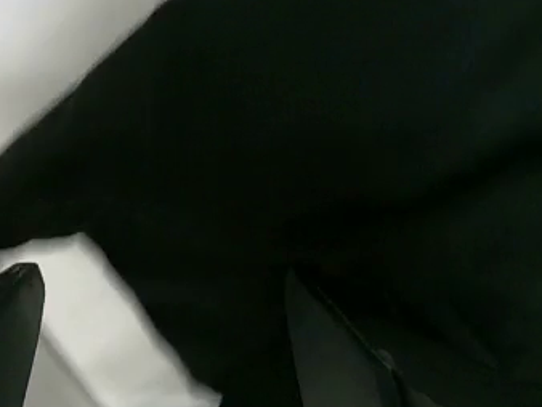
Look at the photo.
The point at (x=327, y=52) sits 11.7 centimeters from the camera.
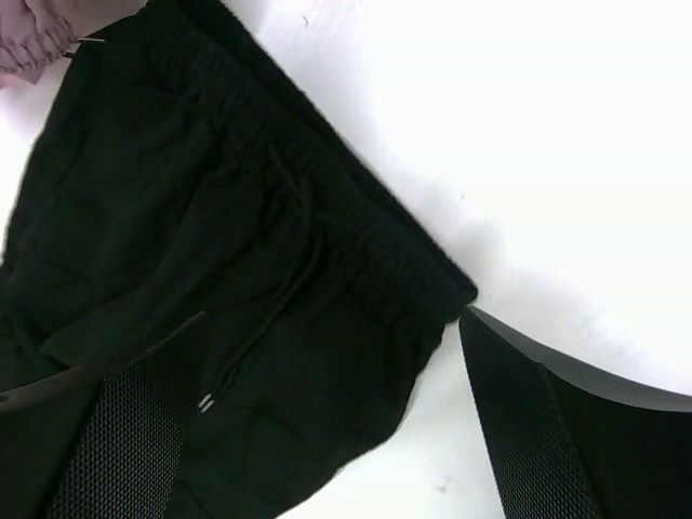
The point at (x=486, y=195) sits 21.5 centimeters from the camera.
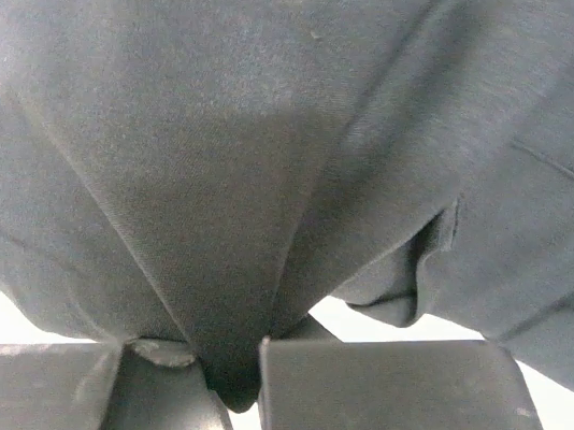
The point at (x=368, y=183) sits 10.4 centimeters from the camera.
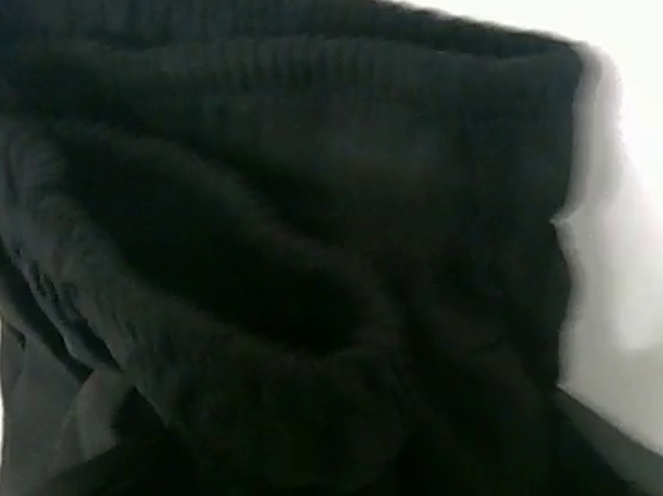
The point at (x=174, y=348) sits 11.2 centimeters from the camera.
